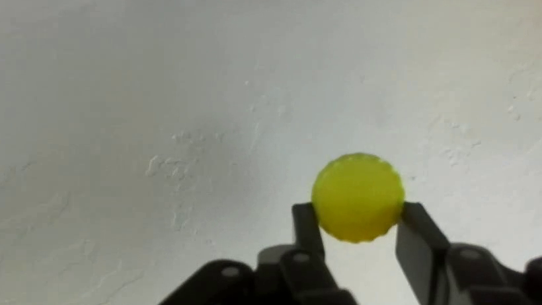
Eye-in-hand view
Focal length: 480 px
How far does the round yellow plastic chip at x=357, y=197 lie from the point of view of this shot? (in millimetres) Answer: about 165 mm
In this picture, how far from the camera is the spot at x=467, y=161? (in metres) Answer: about 0.350 m
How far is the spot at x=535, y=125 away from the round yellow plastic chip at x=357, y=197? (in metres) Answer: about 0.268 m
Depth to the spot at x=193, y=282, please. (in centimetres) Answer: about 11.2 cm
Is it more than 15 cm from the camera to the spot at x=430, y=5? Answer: yes
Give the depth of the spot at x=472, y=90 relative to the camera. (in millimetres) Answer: about 356 mm
